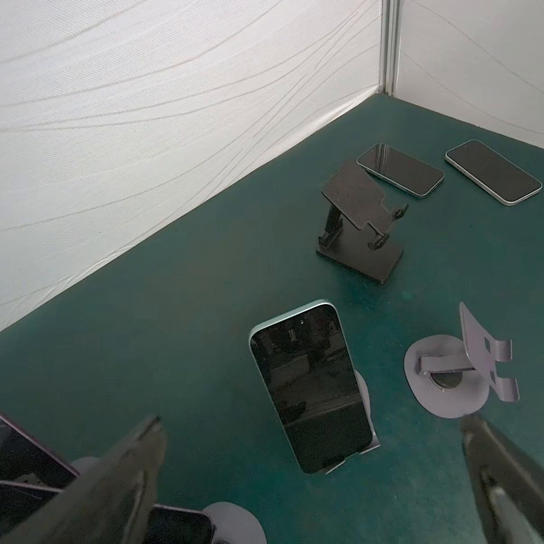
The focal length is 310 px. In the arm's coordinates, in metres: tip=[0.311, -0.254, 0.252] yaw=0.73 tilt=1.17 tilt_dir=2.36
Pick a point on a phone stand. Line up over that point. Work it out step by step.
Phone stand: at (358, 246)
Spot straight below the gripper: (345, 501)
Gap right in the picture ≈ 0.042 m
Gap up in the picture ≈ 0.282 m
Picture right, in the arm's axes = (cos(yaw), sin(yaw)) = (cos(0.73), sin(0.73)) = (0.745, 0.667)
Picture up, in the arm's axes = (-sin(yaw), cos(yaw)) = (-0.667, 0.745)
Move = gap right * picture right + gap up * picture up = 0.042 * (0.745, 0.667) + 0.282 * (-0.667, 0.745) = (-0.157, 0.238) m
Target = tip + move = (0.311, -0.254) + (-0.157, 0.238) = (0.154, -0.016) m
Length of the move = sqrt((-0.157)^2 + 0.238^2) = 0.285 m
Lined up before the move (within 0.02 m)? 0.285 >= 0.02, so no
